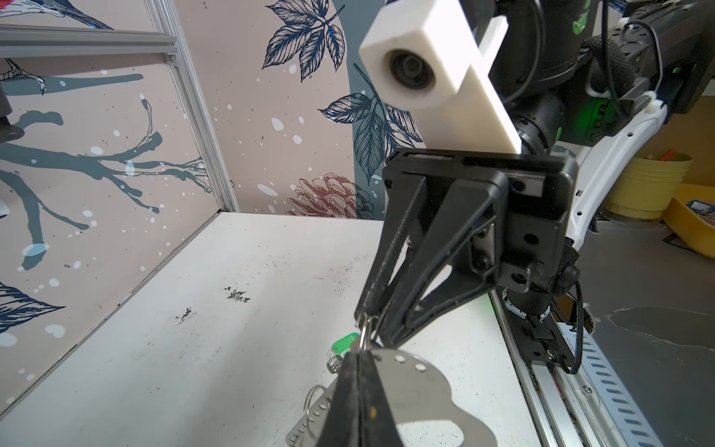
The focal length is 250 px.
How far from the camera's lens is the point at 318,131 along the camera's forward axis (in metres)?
0.66

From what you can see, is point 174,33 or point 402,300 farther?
point 174,33

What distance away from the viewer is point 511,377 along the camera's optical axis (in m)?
0.36

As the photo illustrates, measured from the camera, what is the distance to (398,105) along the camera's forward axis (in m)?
0.11

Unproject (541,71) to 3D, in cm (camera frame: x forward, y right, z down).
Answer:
(14.9, 11.0, -8.1)

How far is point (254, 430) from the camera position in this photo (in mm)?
323

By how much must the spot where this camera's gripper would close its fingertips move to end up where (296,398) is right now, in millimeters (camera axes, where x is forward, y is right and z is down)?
(257, -81, 184)

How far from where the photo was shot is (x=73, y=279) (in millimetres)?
454

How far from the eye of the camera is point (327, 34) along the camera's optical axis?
53.7 cm

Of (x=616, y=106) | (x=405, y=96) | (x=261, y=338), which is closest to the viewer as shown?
(x=405, y=96)

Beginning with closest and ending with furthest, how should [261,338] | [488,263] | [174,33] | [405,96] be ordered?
[405,96]
[488,263]
[261,338]
[174,33]

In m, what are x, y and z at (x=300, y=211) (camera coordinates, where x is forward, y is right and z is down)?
(0.806, -0.177, -0.019)

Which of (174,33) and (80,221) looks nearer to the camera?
(80,221)

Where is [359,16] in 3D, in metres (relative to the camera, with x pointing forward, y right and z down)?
(0.512, 0.007, -0.383)

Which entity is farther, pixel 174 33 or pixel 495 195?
pixel 174 33

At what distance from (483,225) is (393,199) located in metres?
0.05

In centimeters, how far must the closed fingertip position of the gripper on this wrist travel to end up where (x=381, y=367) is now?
1.3

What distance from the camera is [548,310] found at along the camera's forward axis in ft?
1.40

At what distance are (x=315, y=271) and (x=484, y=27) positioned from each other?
0.51 metres

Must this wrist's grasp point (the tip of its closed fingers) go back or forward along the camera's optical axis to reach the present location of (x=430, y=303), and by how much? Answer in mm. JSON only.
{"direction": "forward", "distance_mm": 35}

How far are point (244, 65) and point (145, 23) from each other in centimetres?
21.0

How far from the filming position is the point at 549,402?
33.5 centimetres

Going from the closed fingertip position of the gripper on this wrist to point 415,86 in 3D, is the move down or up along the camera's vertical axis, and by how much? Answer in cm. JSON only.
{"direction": "up", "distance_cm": 10.0}

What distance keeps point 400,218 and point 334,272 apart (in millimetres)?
432

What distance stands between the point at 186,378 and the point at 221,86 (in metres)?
0.60

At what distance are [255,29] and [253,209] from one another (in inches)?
18.65

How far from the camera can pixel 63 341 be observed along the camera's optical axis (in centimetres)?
43.7
